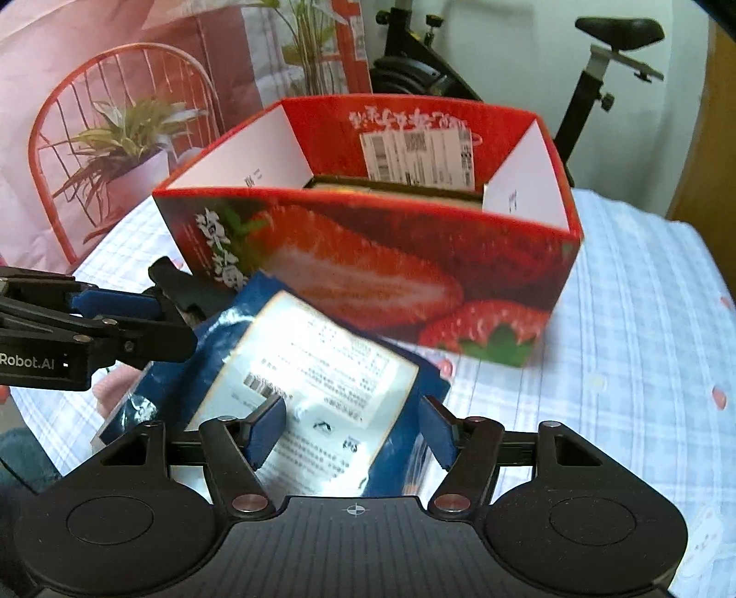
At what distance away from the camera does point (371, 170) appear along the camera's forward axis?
1.288ft

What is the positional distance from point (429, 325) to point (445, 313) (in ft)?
0.061

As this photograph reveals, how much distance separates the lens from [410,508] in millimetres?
55

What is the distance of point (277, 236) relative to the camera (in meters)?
0.222

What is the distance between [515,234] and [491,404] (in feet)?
0.409

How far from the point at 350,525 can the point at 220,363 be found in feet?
0.411

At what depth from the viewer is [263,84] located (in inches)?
25.11

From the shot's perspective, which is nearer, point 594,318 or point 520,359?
point 520,359

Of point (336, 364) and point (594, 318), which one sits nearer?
point (336, 364)

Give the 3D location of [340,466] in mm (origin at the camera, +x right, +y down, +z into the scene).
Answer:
(-5, 60, 135)

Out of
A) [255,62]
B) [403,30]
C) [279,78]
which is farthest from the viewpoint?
[403,30]

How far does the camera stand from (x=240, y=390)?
0.148 meters

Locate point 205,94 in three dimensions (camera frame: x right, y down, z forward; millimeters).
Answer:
(-304, -470, 548)

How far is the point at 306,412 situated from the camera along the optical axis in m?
0.141

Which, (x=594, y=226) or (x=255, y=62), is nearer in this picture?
(x=594, y=226)

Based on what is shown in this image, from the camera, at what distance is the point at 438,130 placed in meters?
0.324

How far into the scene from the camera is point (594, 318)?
25.6 cm

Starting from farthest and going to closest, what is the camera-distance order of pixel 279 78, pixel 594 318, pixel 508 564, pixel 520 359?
pixel 279 78 > pixel 594 318 > pixel 520 359 > pixel 508 564

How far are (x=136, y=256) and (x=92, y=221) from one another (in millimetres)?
242

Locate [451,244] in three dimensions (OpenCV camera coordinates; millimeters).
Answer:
(54, -42, 178)

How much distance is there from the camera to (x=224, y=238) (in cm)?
24.3

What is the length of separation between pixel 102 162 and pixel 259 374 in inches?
23.91

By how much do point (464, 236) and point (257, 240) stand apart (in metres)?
0.140
